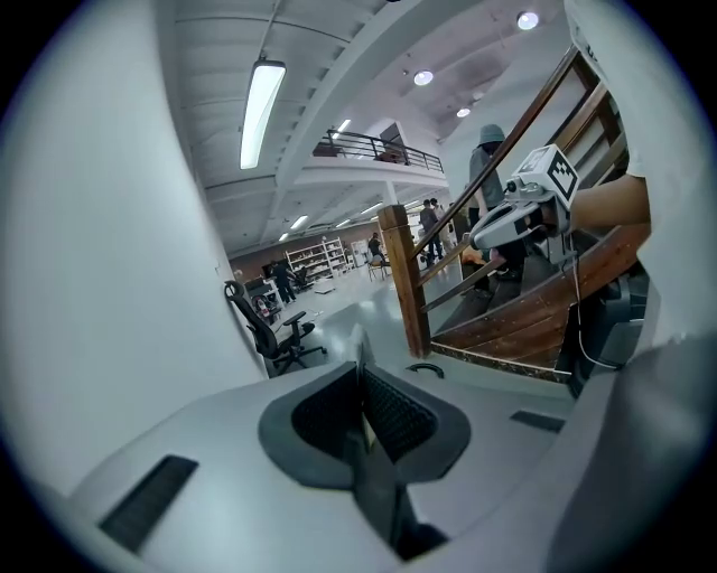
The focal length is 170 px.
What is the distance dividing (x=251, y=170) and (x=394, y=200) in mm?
3084

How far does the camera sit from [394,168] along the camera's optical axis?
3682 mm

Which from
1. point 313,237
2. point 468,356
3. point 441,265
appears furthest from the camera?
point 313,237

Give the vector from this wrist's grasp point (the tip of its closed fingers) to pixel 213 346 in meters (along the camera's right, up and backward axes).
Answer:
(-0.624, -0.219, -0.463)

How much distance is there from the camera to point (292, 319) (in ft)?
4.83

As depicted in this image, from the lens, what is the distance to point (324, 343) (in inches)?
84.23

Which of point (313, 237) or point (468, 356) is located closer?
point (468, 356)

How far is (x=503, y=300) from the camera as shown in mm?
991

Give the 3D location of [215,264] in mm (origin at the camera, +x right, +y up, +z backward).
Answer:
(-1285, 169, -1275)

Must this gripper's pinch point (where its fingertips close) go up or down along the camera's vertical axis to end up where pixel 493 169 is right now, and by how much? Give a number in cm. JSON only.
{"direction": "up", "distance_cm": 59.6}

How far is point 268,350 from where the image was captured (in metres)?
1.39

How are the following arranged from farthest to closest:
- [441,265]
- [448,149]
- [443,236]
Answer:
[443,236] > [448,149] > [441,265]

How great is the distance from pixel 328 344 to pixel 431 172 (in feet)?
19.12

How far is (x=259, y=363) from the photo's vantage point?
1.48m

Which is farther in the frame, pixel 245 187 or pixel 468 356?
pixel 245 187

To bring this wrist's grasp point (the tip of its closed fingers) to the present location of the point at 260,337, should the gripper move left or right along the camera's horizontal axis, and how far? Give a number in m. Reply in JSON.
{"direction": "left", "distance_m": 0.908}

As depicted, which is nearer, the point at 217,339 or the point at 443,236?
the point at 217,339

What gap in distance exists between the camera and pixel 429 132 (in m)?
4.93

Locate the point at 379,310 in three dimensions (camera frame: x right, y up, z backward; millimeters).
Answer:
(362, -447, -2708)

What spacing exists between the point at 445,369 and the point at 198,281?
68.94 inches

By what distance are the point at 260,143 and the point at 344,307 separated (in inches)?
112.95

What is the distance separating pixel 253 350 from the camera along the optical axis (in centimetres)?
150.9

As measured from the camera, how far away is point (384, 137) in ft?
15.47

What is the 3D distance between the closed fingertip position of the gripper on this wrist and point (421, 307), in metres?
1.25

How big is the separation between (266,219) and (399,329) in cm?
426.6

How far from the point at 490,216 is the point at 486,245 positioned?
75 mm

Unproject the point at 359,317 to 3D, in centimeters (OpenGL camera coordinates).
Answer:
(3.4, -54.6, -265.8)
